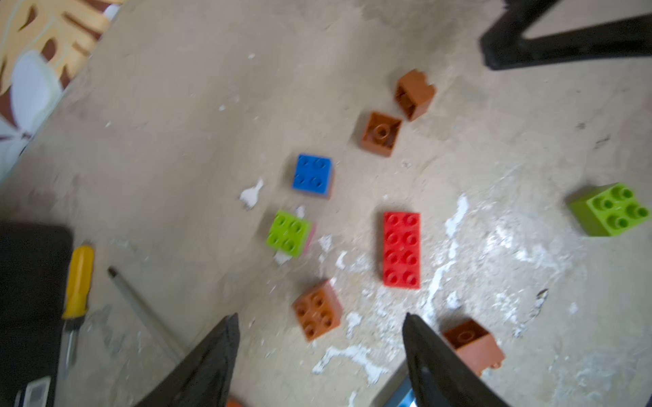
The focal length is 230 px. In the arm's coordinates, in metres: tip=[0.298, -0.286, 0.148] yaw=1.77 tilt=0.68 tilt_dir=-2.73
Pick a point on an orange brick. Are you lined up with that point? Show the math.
Orange brick: at (318, 308)
Spot straight below the gripper: (347, 281)
Offset right in the image: about -0.023 m
Offset up in the image: about -0.016 m
Image right, in the arm's axes = (cos(yaw), sin(yaw)) = (cos(1.77), sin(1.77)) = (-0.198, 0.980)
Image up, in the arm's axes = (-sin(yaw), cos(yaw)) = (-0.980, -0.198)
Move = offset right * image right + offset up * image up = -0.023 * (-0.198, 0.980) + (-0.016) * (-0.980, -0.198) = (0.020, -0.019) m
New position = tip + move = (0.298, -0.286) + (0.020, -0.019) = (0.318, -0.305) m
Length of the move = sqrt(0.020^2 + (-0.019)^2) = 0.028 m
Lined up (within 0.02 m)? 0.028 >= 0.02, so no
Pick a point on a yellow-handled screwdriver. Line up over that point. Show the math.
Yellow-handled screwdriver: at (80, 276)
Spot straight below the gripper: (347, 281)
Offset right in the image: about -0.304 m
Offset up in the image: about 0.002 m
Image right, in the arm's axes = (cos(yaw), sin(yaw)) = (cos(1.77), sin(1.77)) = (-0.198, 0.980)
Image up, in the arm's axes = (-sin(yaw), cos(yaw)) = (-0.980, -0.198)
Move = offset right * image right + offset up * image up = -0.304 * (-0.198, 0.980) + 0.002 * (-0.980, -0.198) = (0.058, -0.298) m
New position = tip + move = (0.298, -0.286) + (0.058, -0.298) = (0.356, -0.584) m
Length of the move = sqrt(0.058^2 + (-0.298)^2) = 0.304 m
Lined up already (within 0.02 m)? 0.304 >= 0.02, so no
